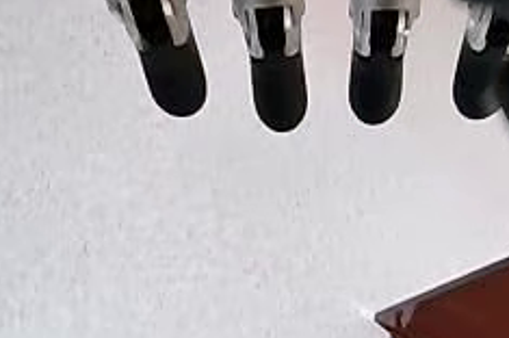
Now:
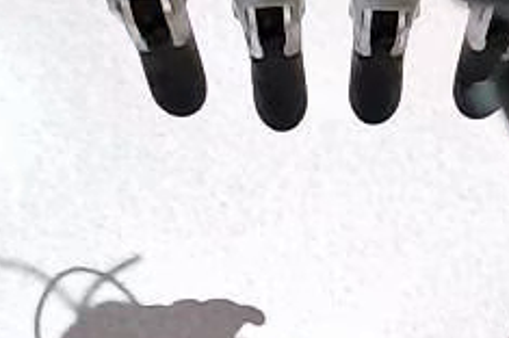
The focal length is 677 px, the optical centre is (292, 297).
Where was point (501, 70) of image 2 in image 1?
on the gripper
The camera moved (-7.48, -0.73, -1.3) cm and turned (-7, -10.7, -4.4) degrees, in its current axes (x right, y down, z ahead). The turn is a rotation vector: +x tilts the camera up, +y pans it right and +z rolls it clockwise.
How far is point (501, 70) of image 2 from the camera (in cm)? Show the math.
In image 1: it moves with the camera, so can't triangulate
Depth by eye ≈ 6.8 cm
